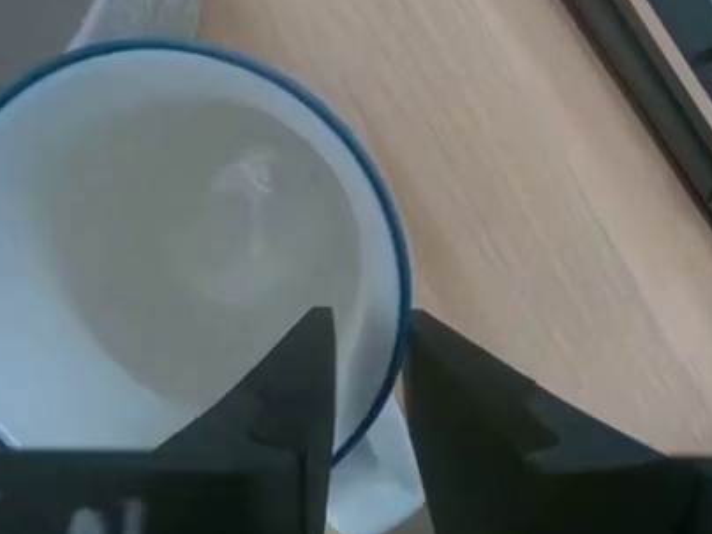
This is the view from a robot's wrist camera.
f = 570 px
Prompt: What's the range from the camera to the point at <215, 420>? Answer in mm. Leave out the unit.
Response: 62

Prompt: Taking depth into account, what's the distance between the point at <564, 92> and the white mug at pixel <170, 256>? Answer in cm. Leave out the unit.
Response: 27.3

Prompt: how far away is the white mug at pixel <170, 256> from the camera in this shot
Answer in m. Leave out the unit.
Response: 0.136

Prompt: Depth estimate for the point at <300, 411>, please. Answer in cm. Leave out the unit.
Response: 6.4

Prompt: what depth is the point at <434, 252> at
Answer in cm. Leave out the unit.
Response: 20.1

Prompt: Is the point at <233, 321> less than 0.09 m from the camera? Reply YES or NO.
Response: NO

